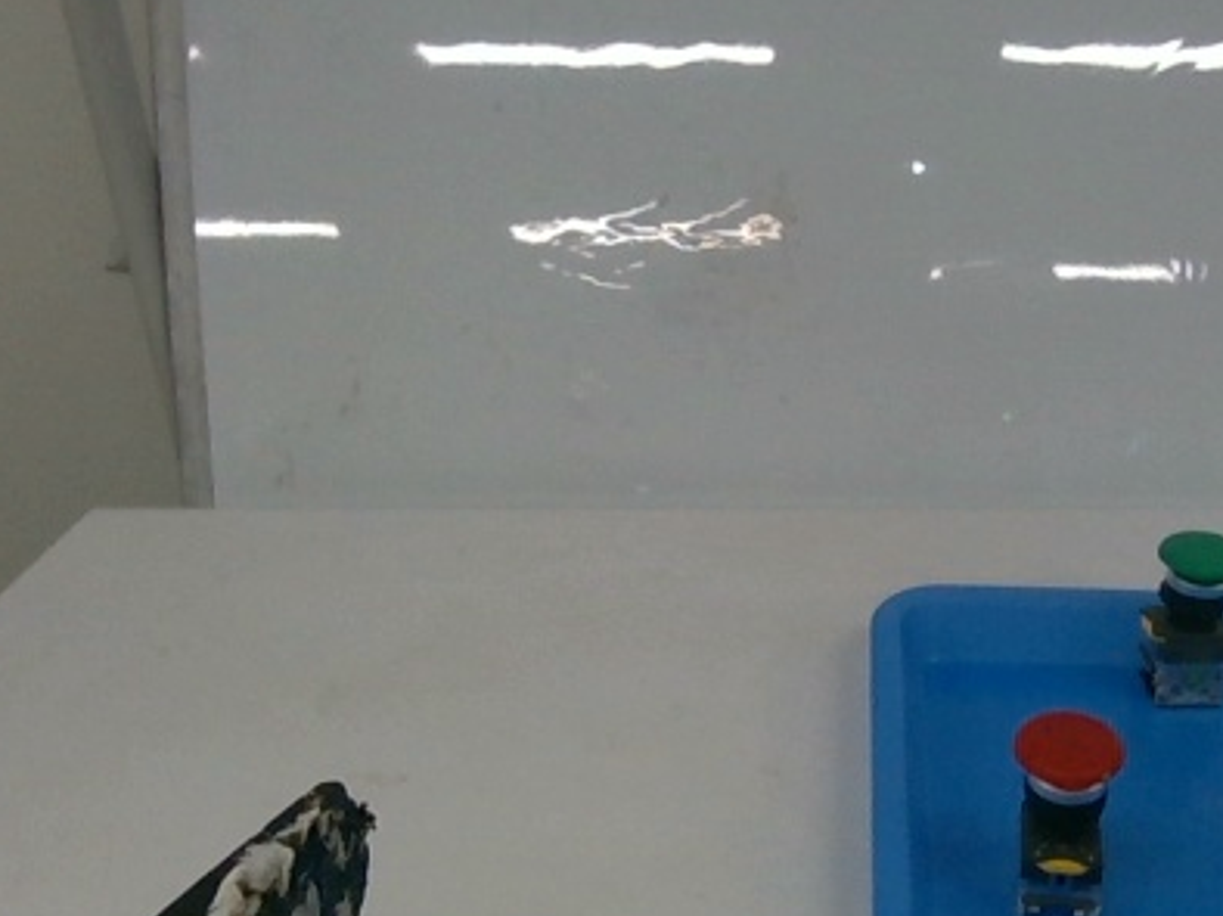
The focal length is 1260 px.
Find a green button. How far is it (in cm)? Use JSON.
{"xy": [1205, 557], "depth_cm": 54.0}
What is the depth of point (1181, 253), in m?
0.743
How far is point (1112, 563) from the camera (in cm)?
69.0
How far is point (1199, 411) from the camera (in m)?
0.761
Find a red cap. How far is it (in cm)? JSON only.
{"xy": [1069, 749], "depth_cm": 42.5}
